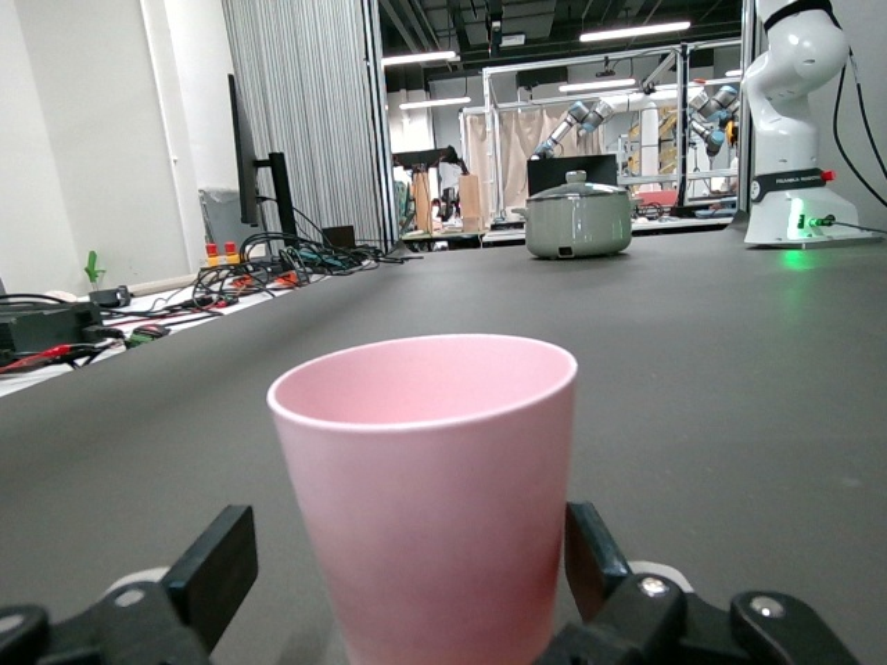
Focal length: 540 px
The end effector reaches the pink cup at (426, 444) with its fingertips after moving one centimetre to the right, five centimetres up and six centimetres back.
